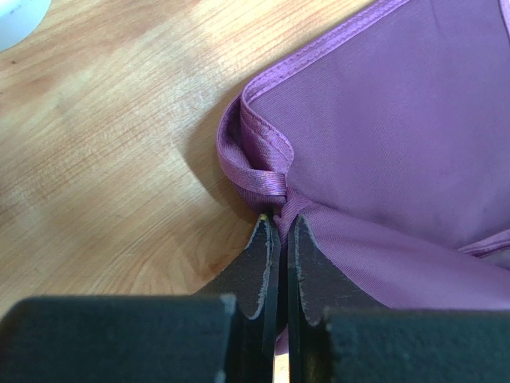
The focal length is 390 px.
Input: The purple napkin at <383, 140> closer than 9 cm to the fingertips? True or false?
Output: true
